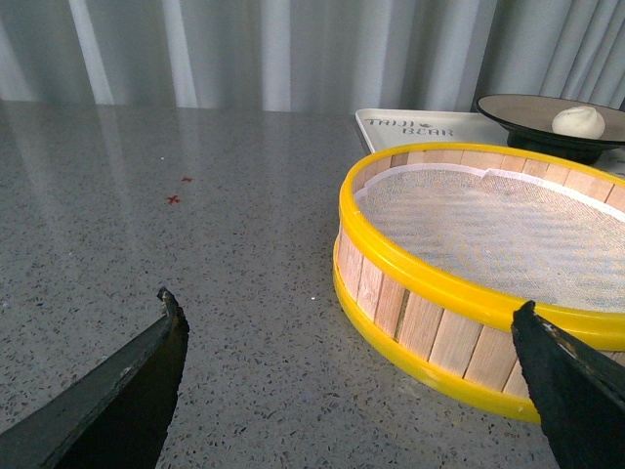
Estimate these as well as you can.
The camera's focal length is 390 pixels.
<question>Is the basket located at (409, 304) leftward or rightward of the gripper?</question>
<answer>Right.</answer>
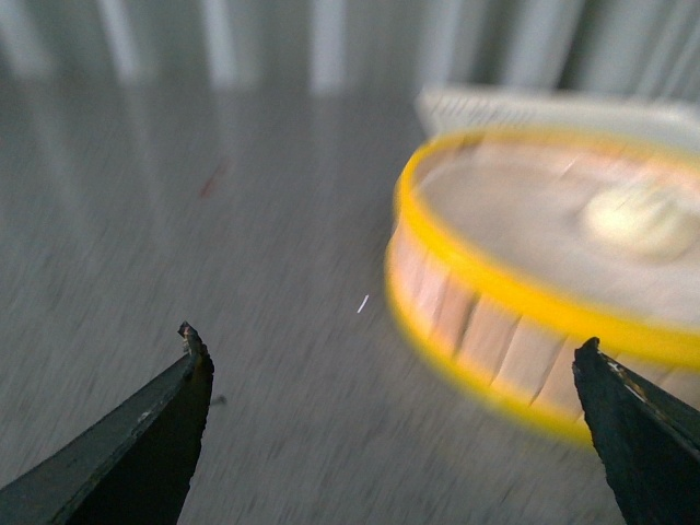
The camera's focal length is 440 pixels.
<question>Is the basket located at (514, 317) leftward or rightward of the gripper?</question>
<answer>Right.</answer>
